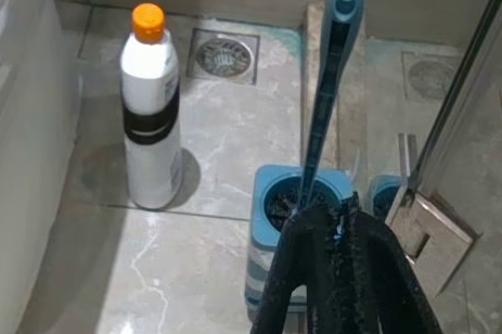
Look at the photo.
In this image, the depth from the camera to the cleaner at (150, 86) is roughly 711 millimetres.
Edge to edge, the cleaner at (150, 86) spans 60 millimetres.
